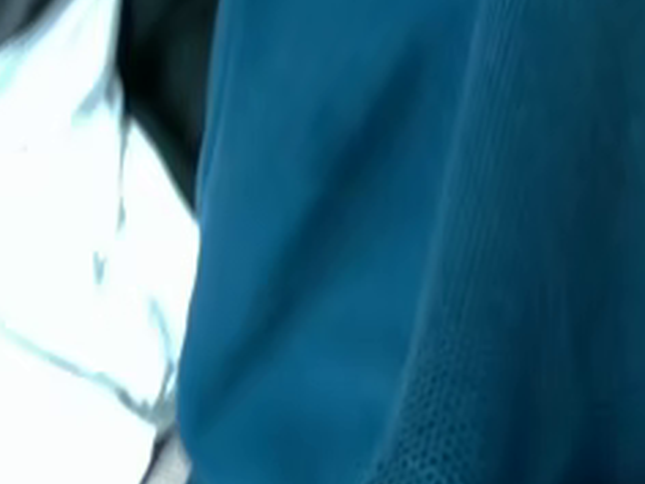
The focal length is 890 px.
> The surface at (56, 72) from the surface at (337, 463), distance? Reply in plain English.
Best guess: 11.6 cm.
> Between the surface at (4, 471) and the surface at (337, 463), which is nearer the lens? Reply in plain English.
Should be the surface at (337, 463).
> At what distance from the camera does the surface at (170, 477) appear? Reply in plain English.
27.0 cm from the camera.
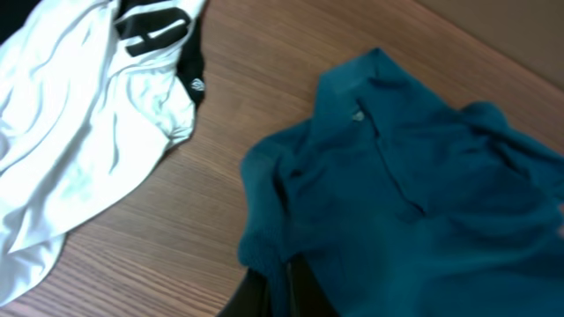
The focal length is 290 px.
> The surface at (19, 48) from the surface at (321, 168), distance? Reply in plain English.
Best guess: 34.7 cm.
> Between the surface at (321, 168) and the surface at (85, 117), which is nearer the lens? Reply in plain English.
Should be the surface at (85, 117).
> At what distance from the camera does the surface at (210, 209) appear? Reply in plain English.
33.1 cm from the camera.
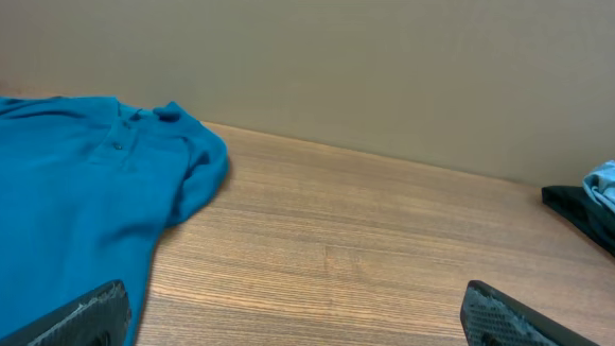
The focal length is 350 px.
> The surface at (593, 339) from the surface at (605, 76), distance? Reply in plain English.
Best guess: 44.9 cm.
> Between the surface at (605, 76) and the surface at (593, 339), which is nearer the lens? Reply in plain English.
Should be the surface at (593, 339).
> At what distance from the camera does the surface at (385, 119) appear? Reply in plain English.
61.2 cm from the camera.
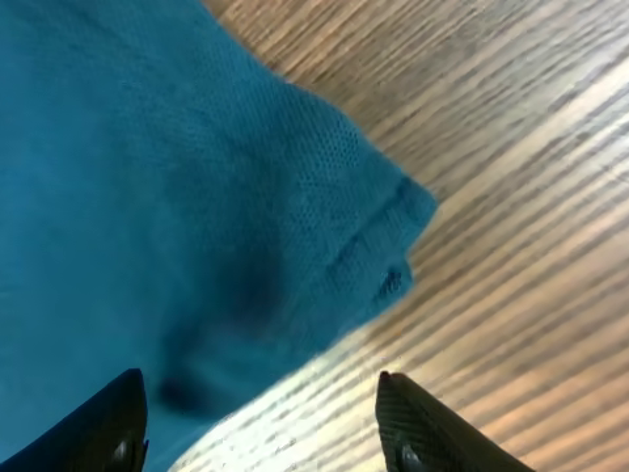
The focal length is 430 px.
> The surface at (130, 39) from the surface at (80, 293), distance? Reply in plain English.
Best guess: 6.0 cm.
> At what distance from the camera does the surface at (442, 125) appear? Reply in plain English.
8.8 cm from the camera.
